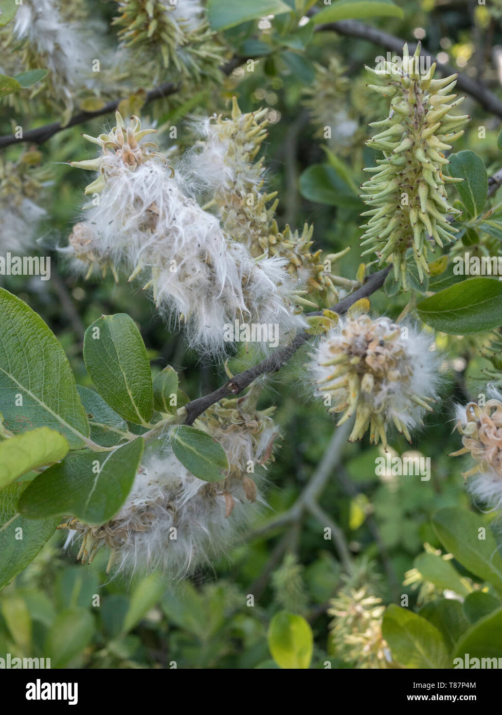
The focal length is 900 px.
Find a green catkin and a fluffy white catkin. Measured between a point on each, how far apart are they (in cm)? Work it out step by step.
Green catkin: pixel (410, 166), depth ≈ 20.3 cm
Fluffy white catkin: pixel (177, 246), depth ≈ 20.5 cm
Gap in the image plane ≈ 5.6 cm
Depth gap = 20.5 − 20.3 = 0.2 cm
Total distance = √(gap in the image plane² + depth gap²) = √(5.6² + 0.2²) = 5.6 cm
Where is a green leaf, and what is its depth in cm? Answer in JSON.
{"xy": [84, 485], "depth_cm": 19.9}
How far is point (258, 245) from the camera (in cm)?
22.6
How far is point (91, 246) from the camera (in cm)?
24.6
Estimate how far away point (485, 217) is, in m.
0.244
